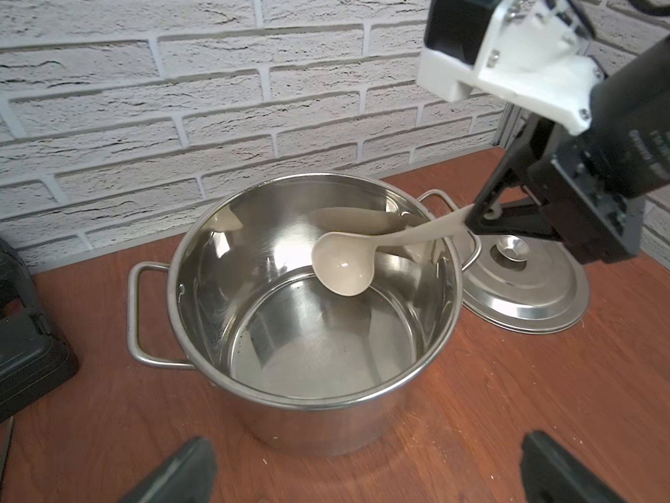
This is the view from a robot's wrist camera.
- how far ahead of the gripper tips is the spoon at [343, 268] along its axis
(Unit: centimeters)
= 31.1
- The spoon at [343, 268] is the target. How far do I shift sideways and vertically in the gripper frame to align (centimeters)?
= left by 3.6, then down by 11.3
